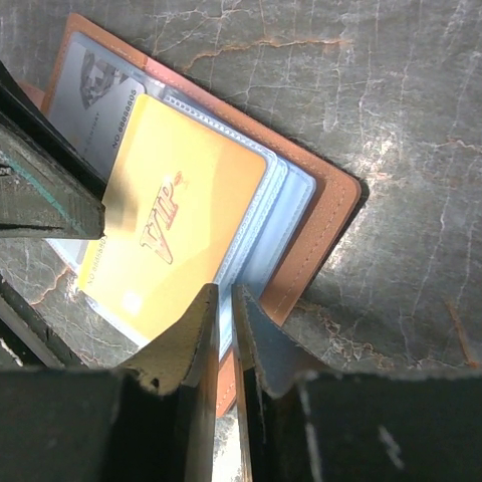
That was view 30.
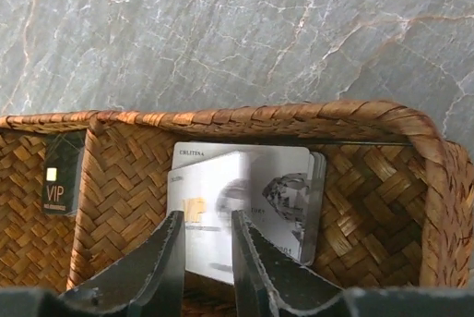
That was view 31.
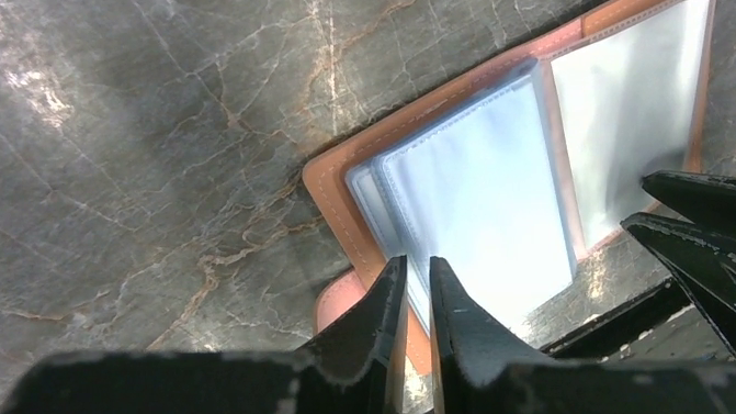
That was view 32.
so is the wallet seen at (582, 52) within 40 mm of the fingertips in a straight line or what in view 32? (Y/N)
N

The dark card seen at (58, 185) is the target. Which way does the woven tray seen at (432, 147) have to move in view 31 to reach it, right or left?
left

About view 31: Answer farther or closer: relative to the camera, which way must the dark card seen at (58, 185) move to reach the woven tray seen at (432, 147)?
closer

